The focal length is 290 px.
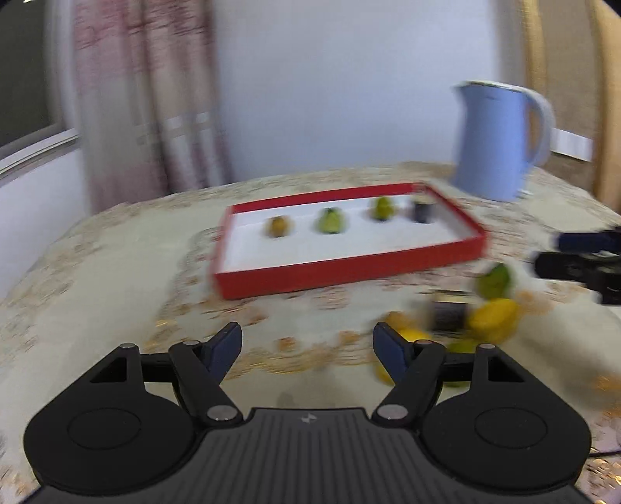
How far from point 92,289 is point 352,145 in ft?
3.645

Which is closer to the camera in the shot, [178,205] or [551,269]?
[551,269]

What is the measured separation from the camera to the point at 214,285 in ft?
1.031

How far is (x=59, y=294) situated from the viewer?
1.018ft

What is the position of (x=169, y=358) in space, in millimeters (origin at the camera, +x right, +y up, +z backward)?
(-48, -35, -88)

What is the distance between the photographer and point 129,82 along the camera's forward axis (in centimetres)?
63.6

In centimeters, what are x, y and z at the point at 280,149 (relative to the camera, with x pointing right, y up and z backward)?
(-12.7, 48.7, -124.7)

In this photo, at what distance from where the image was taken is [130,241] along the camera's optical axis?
0.433 metres

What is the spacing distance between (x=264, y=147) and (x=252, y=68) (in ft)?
1.239

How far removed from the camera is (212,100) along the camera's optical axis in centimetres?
105.6

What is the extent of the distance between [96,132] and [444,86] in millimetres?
1221

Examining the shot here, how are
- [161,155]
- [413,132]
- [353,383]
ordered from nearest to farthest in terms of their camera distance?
1. [353,383]
2. [161,155]
3. [413,132]

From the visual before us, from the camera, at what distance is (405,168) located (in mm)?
649

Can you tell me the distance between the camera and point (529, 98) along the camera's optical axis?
36.4cm

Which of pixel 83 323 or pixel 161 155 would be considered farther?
pixel 161 155

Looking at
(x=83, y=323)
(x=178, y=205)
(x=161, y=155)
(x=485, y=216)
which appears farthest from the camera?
(x=161, y=155)

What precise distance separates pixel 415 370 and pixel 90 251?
1.793 ft

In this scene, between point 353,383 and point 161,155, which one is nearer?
point 353,383

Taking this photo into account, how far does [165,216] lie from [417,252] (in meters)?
0.448

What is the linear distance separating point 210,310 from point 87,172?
0.813 metres

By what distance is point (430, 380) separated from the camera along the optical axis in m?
0.071

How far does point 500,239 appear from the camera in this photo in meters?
0.347

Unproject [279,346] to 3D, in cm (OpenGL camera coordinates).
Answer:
(-2.4, -7.5, -23.5)
